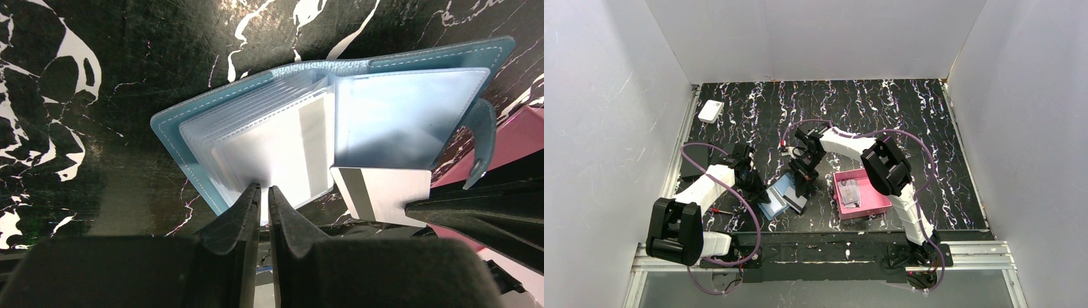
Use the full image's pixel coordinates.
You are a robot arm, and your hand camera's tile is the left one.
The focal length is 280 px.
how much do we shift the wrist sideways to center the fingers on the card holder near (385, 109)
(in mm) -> right 60 mm
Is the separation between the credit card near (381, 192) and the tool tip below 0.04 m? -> no
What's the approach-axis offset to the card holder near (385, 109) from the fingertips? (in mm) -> about 23 mm
